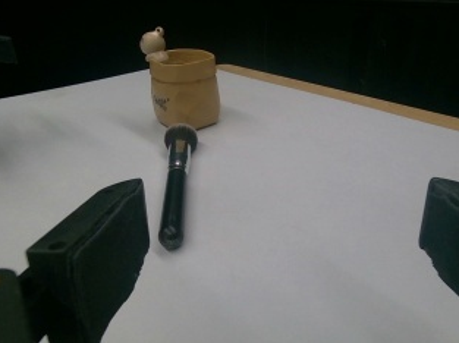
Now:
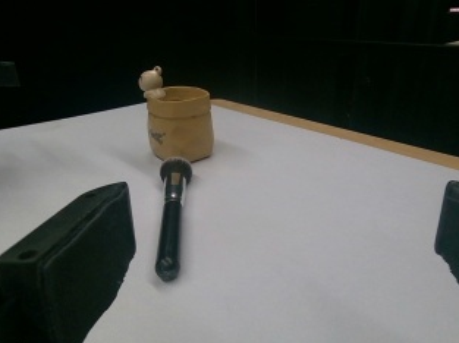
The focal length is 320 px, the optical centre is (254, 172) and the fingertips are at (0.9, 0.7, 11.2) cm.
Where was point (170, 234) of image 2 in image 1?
[174, 203]
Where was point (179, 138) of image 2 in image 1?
[184, 104]
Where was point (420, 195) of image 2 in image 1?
[435, 163]
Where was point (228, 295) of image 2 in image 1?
[232, 264]
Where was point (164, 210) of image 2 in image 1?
[169, 178]
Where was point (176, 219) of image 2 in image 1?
[180, 187]
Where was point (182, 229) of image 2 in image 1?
[186, 198]
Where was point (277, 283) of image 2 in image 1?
[282, 253]
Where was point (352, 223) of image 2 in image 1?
[362, 192]
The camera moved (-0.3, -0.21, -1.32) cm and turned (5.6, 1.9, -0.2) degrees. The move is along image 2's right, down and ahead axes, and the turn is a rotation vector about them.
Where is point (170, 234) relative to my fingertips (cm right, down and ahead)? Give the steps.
In image 1: (174, 203)
Lens distortion: small
With the camera's turn undone = (174, 203) rotated by (-5.6, -1.9, 0.2) degrees = (161, 235)
Shift in x = 161 − 170 = -9 px, too small to triangulate
Depth by eye ≈ 23.2 cm
Right of the camera = (x − centre x) × depth ÷ focal length = (170 − 254) × 23.2 ÷ 320 = -6.1 cm
Down from the camera = (y − centre y) × depth ÷ focal length = (234 − 172) × 23.2 ÷ 320 = 4.5 cm
From the fingertips = (right, down, depth) − fingertips = (-6.1, 4.5, 23.2) − (0.9, 0.7, 11.2) = (-7.0, 3.8, 12.0) cm
Between the fingers? no
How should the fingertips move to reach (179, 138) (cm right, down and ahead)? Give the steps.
In image 1: (184, 104)
Lens distortion: small
With the camera's turn undone = (184, 104) rotated by (-5.6, -1.9, 0.2) degrees = (174, 135)
Shift in x = 174 − 179 = -5 px, too small to triangulate
Depth by eye ≈ 36.1 cm
Right of the camera = (x − centre x) × depth ÷ focal length = (179 − 254) × 36.1 ÷ 320 = -8.5 cm
Down from the camera = (y − centre y) × depth ÷ focal length = (138 − 172) × 36.1 ÷ 320 = -3.8 cm
From the fingertips = (right, down, depth) − fingertips = (-8.5, -3.8, 36.1) − (0.9, 0.7, 11.2) = (-9.4, -4.5, 24.9) cm
Between the fingers? no
